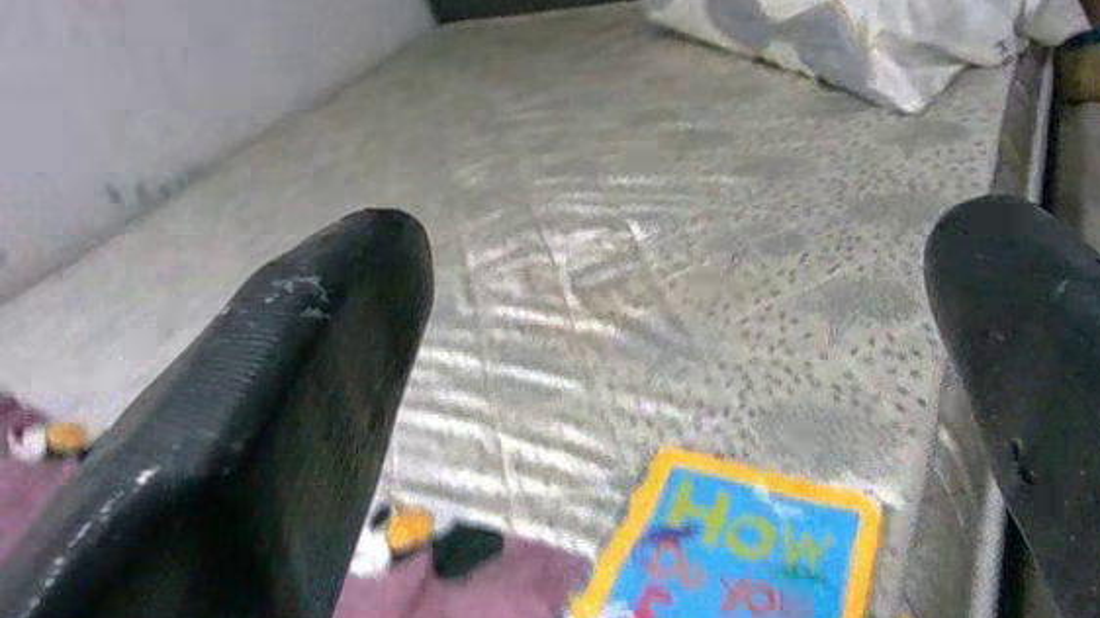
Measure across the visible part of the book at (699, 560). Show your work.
Actual span: about 15.9 cm
Edges: (597, 560), (875, 560)
Span in the image = 875 - 597 = 278 px
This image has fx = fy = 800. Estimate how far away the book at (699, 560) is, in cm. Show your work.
Distance = focal length * actual span / span in the image = 800 * 15.9 / 278 = 45.8 cm
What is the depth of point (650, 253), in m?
0.793
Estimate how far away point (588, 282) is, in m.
0.775
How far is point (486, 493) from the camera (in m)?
0.558
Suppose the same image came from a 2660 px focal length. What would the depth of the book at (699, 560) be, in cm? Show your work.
Distance = focal length * actual span / span in the image = 2660 * 15.9 / 278 = 152.1 cm
